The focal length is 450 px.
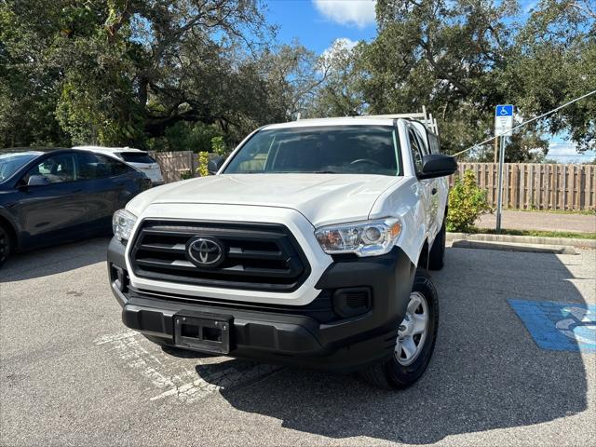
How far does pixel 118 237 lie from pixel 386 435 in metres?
2.20

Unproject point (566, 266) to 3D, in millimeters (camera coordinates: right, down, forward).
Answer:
(4007, 646, 6762)

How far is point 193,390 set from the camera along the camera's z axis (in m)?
3.21

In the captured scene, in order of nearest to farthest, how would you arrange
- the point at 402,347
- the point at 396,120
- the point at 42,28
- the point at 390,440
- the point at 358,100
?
the point at 390,440 < the point at 402,347 < the point at 396,120 < the point at 42,28 < the point at 358,100

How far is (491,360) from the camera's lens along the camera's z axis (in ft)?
11.8

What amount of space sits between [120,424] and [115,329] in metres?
1.67

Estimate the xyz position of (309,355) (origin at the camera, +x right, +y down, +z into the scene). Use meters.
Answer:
(0.06, 0.72, 2.48)

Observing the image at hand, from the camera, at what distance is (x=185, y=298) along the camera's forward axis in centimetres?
277

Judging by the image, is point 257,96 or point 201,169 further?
point 257,96

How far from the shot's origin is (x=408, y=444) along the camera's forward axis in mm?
2578

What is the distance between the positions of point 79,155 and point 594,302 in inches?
303

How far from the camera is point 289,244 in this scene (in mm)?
2482

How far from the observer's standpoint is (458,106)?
76.5 feet

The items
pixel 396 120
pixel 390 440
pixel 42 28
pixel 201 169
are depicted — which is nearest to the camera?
pixel 390 440

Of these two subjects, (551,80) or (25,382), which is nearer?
(25,382)

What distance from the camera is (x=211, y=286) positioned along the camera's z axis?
265 cm

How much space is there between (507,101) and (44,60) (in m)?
19.5

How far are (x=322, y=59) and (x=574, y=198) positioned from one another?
31.4m

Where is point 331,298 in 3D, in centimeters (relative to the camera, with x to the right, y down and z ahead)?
(18, 41, 249)

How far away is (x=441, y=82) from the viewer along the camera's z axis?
2284 centimetres

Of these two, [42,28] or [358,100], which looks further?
[358,100]

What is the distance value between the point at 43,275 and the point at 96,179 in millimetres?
2147

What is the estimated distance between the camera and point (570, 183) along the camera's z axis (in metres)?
13.9
